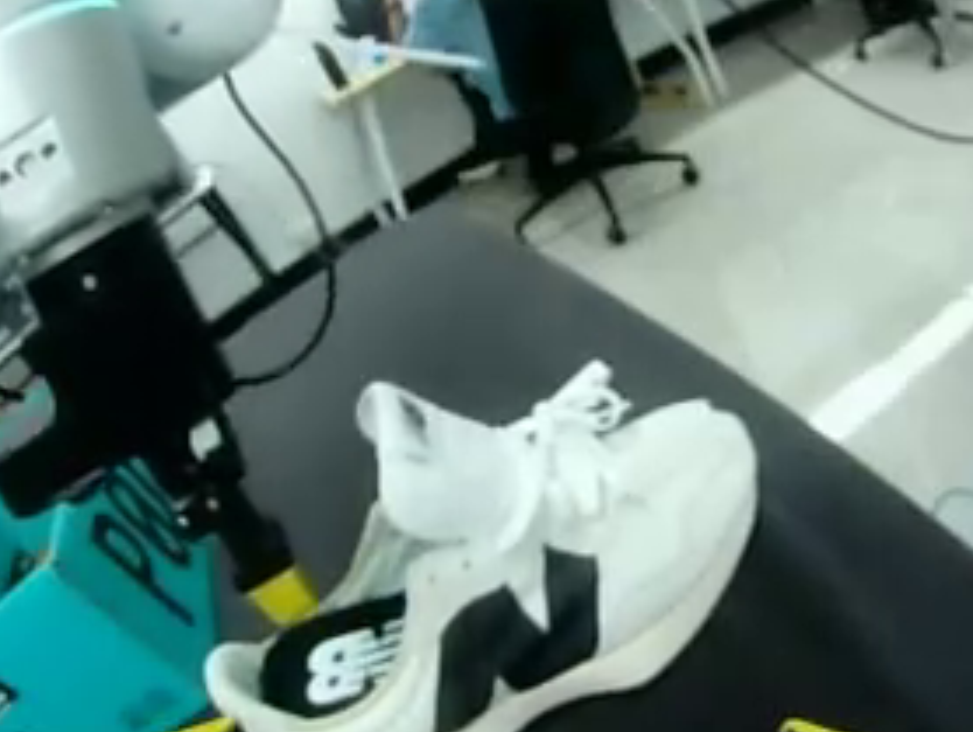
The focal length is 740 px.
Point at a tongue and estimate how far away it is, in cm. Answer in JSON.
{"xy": [439, 464], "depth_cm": 29.3}
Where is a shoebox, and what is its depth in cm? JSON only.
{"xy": [61, 632], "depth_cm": 37.9}
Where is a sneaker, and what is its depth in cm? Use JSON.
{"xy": [540, 555], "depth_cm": 32.4}
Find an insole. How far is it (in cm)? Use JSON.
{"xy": [323, 667], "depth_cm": 32.4}
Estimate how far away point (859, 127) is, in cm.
219.2
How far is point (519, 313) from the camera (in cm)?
63.7
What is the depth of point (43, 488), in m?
0.237
